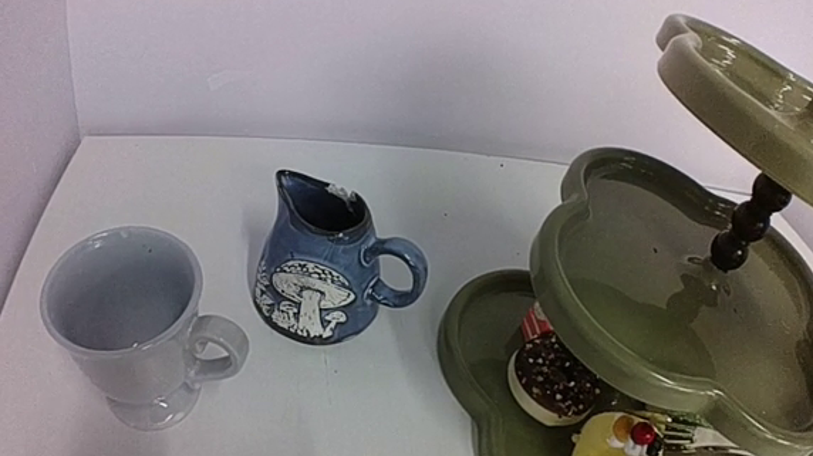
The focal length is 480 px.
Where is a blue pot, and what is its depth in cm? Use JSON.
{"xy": [320, 277], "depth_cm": 29.4}
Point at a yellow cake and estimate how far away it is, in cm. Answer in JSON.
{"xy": [611, 448], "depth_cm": 27.2}
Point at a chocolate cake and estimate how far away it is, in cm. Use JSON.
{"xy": [552, 380], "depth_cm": 31.6}
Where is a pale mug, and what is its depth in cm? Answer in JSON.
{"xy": [128, 320], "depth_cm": 24.0}
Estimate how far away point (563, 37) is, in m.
0.501
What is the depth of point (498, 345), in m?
0.359
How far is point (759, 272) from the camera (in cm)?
29.5
